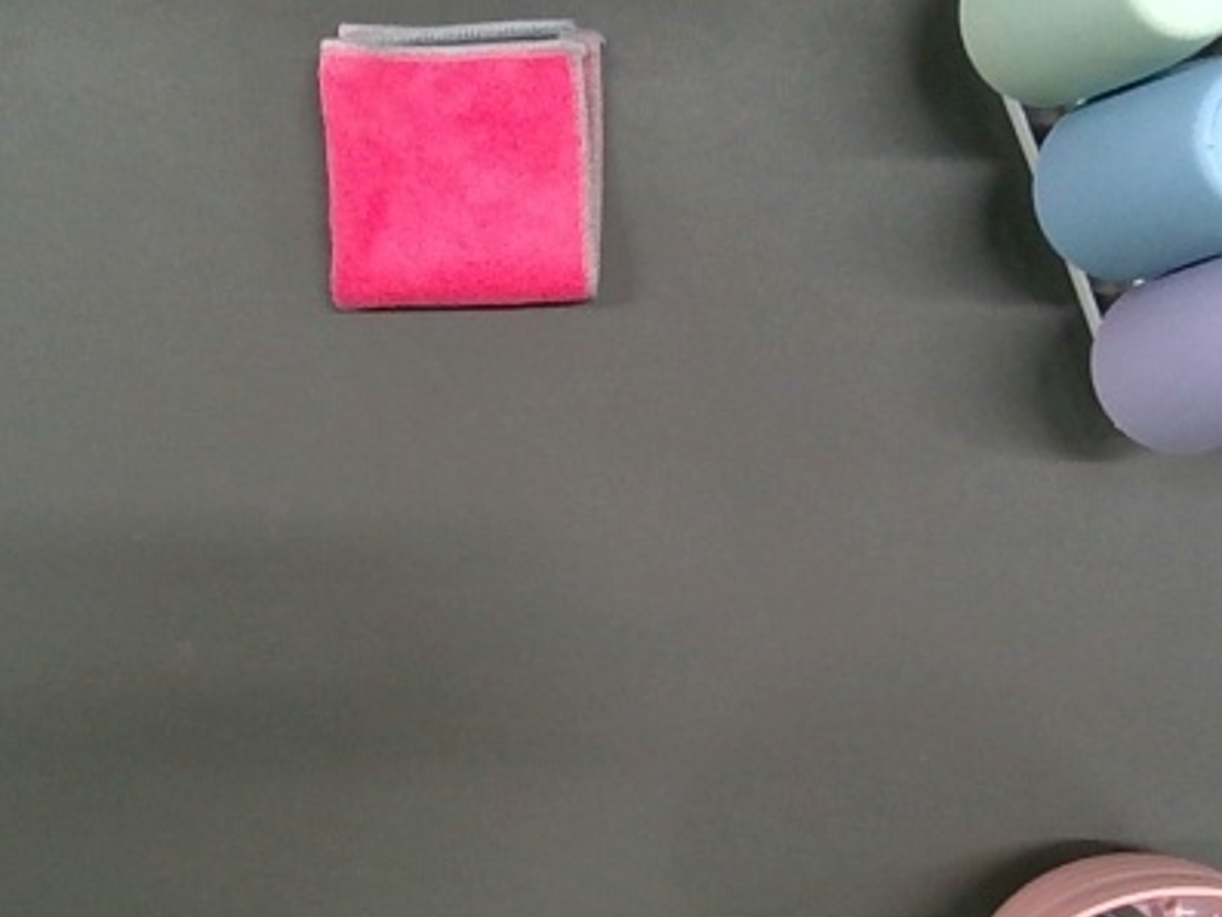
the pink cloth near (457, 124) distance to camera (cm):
52
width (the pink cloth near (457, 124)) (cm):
12
